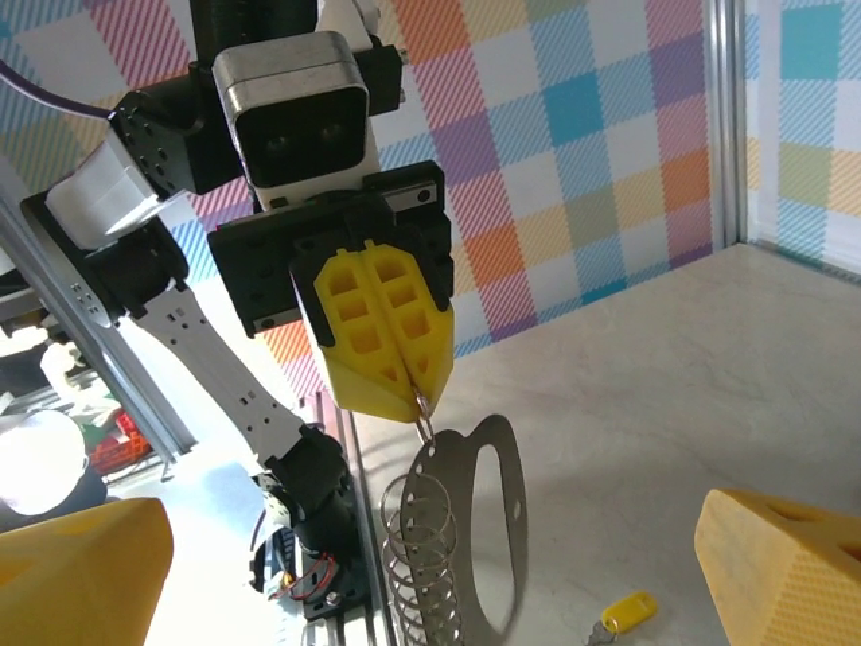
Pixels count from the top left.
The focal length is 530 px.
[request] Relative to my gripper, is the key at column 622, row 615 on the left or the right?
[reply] right
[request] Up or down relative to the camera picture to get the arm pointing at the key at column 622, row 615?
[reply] down
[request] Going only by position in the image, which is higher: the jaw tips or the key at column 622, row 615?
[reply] the jaw tips
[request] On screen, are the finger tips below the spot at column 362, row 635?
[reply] no
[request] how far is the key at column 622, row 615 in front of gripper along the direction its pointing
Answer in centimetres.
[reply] 22.0 centimeters
